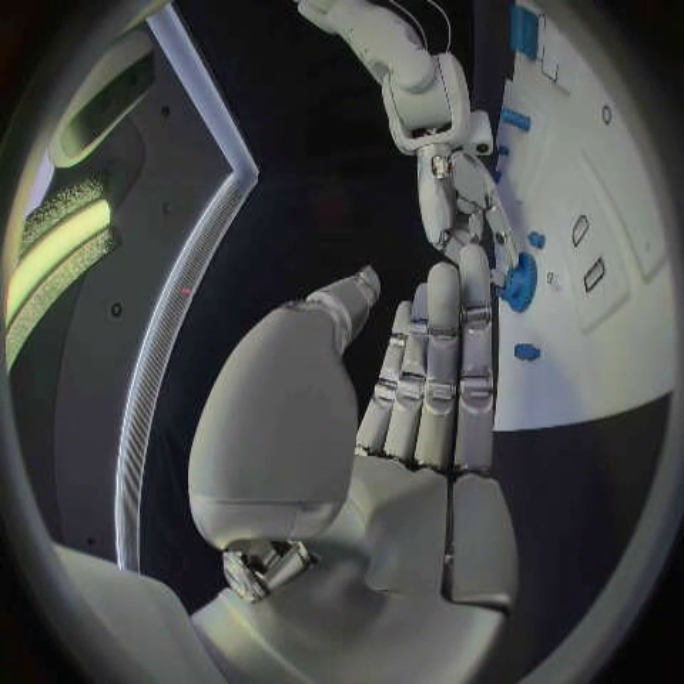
**Question:** Compute the depth of pixel (245, 208) in camera coordinates.
A) 0.74 meters
B) 0.21 meters
C) 0.39 meters
D) 1.38 meters
**Answer:** D

**Question:** Compute the depth of pixel (509, 319) in camera coordinates.
A) 0.12 meters
B) 0.22 meters
C) 0.75 meters
D) 0.40 meters
**Answer:** B

**Question:** Compute the depth of pixel (295, 214) in camera coordinates.
A) 0.28 meters
B) 0.71 meters
C) 1.11 meters
D) 0.45 meters
**Answer:** C

**Question:** Compute the depth of pixel (255, 163) in camera coordinates.
A) 1.51 meters
B) 3.27 meters
**Answer:** A

**Question:** Compute the depth of pixel (349, 238) in camera coordinates.
A) 0.92 meters
B) 0.51 meters
C) 0.28 meters
**Answer:** A

**Question:** Compute the depth of pixel (244, 203) in camera coordinates.
A) 2.01 meters
B) 1.44 meters
**Answer:** B

**Question:** Find the distance between pixel (197, 381) and the camera.
A) 0.45 meters
B) 0.23 meters
C) 0.87 meters
D) 0.12 meters
**Answer:** C

**Question:** How far apart, point to point, are pixel (509, 319) and pixel (295, 214)?
A) 0.32 meters
B) 1.23 meters
C) 0.63 meters
**Answer:** B

